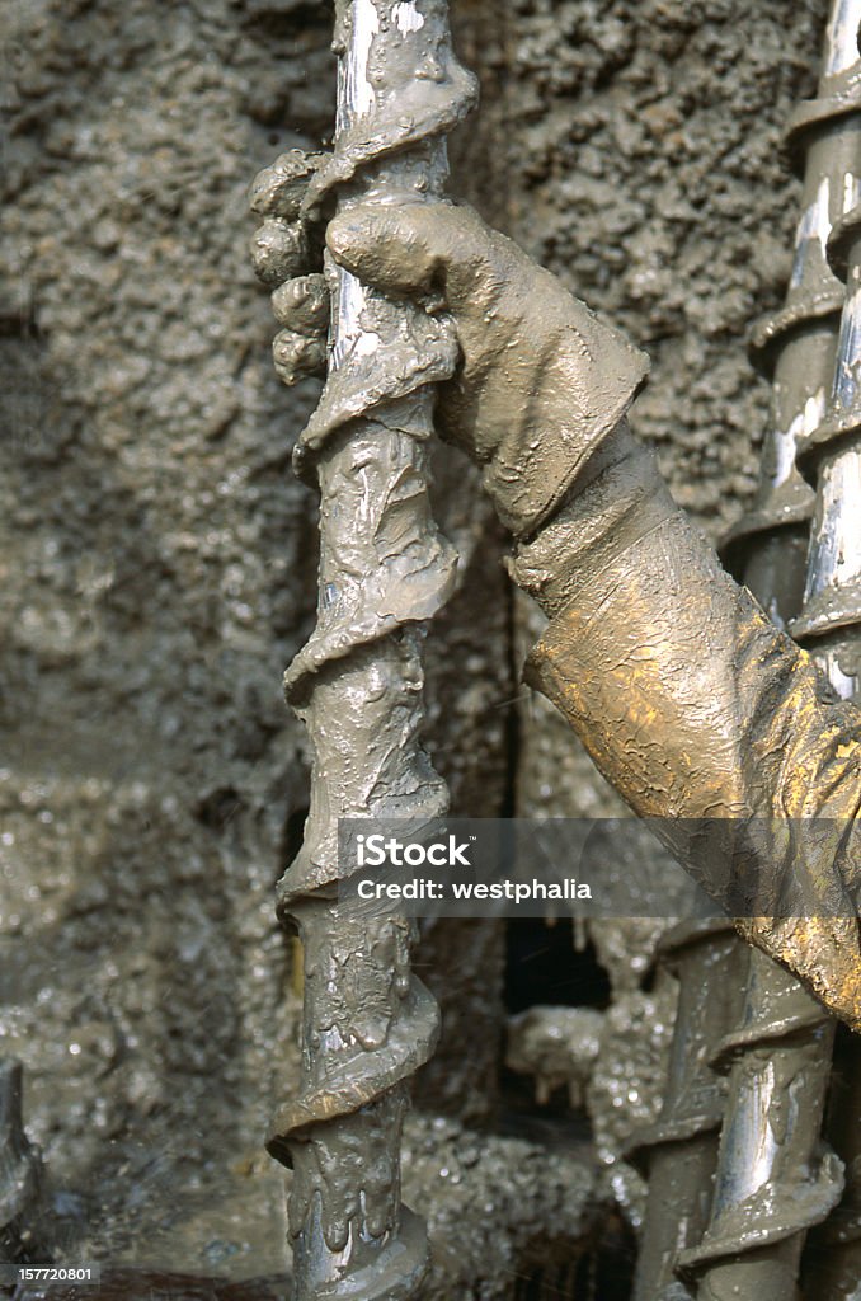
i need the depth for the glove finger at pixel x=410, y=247 around 1043 mm
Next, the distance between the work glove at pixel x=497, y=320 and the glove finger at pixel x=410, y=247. around 47 mm
